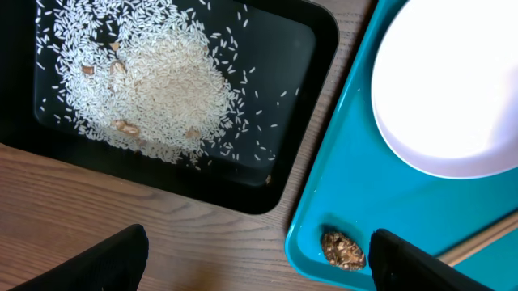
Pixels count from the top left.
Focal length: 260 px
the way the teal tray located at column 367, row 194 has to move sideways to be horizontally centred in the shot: left.
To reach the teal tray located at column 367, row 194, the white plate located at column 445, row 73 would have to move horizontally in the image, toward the left.
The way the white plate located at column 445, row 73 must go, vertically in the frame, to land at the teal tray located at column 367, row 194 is down.
